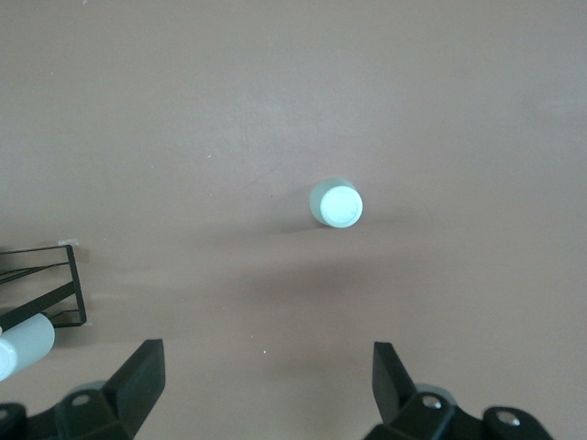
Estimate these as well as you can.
(1) Range to the surface at column 293, row 383?
Solution: Around 596 mm.
(2) Say how far the surface at column 293, row 383 is from the surface at column 91, row 42.
Solution: Around 614 mm.
(3) So how far away from us is the surface at column 95, row 325 in this picture?
Solution: Around 573 mm.
(4) If you stretched a string from the surface at column 541, row 277 straight to the surface at column 448, row 136, how long would it be?
Solution: Around 282 mm.
